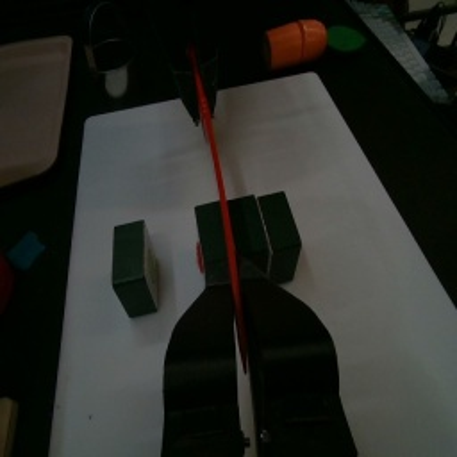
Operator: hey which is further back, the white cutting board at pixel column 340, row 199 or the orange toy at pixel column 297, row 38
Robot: orange toy
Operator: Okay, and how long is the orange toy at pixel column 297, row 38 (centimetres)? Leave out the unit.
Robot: 7.9
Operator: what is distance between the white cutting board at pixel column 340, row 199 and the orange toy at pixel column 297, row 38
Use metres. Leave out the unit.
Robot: 0.183
